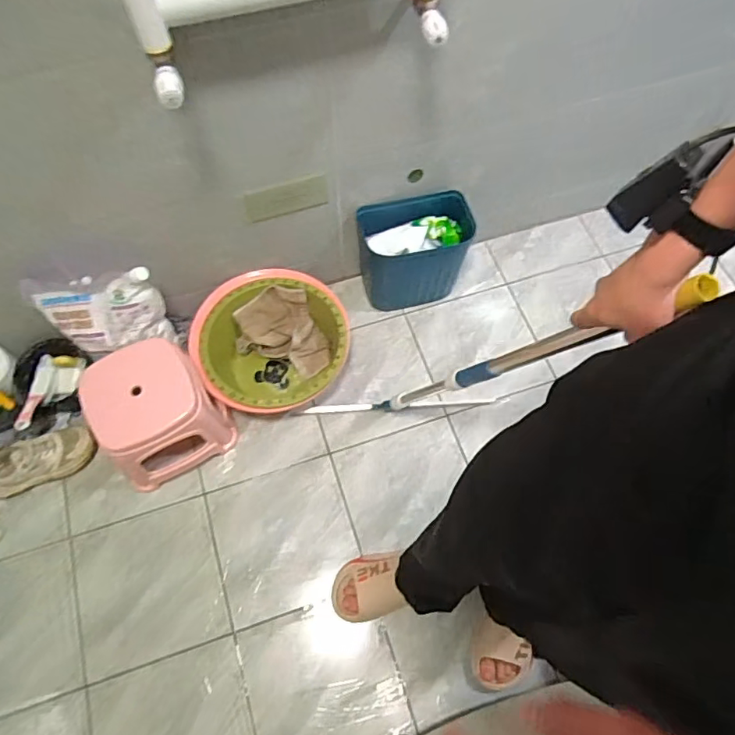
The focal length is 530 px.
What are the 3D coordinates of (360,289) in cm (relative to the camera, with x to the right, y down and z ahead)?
(-1.8, -21.0, 141.5)

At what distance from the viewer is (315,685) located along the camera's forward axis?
1.054 metres

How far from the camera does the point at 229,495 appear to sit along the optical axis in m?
1.185

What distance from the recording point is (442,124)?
109.8 cm

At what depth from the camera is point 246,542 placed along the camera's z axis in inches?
45.29

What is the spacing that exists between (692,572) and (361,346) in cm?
107.1

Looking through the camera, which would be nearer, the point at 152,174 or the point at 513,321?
the point at 152,174

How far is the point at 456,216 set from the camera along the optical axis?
4.048 ft

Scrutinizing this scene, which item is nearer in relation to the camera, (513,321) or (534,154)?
(534,154)

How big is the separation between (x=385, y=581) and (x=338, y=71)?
0.952 meters

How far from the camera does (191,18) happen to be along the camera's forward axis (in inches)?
26.76

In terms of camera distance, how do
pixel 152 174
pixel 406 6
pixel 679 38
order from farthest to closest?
pixel 679 38 → pixel 152 174 → pixel 406 6

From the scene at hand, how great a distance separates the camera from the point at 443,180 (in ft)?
4.024

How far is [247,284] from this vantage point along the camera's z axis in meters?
1.246

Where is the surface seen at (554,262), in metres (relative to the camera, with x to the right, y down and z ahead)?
(0.516, -0.290, 1.456)

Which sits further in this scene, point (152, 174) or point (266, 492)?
point (266, 492)

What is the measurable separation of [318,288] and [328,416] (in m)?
0.305

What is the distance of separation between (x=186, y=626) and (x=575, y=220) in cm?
141.6

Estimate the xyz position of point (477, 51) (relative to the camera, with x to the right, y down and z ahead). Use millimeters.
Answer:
(199, -575, 959)

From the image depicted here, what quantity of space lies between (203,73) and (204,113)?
0.082m

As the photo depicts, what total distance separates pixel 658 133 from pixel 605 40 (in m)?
0.408

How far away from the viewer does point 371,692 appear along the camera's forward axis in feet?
3.454

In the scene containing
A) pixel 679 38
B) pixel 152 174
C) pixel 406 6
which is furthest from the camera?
pixel 679 38
